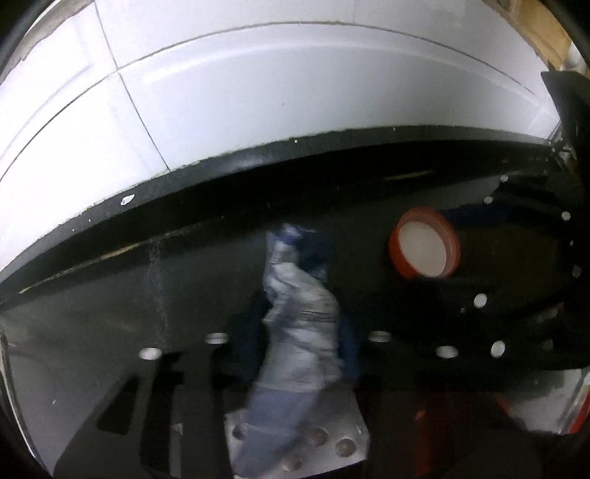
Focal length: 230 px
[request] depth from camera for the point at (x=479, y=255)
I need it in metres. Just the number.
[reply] 0.141
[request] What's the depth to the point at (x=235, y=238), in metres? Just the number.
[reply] 0.145
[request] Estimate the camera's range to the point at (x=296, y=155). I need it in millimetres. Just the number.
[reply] 127
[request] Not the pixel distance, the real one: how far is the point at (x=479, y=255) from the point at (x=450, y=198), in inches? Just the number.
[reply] 2.2
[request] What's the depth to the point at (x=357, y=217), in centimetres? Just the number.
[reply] 15.3
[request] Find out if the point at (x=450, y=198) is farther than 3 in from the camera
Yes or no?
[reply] yes
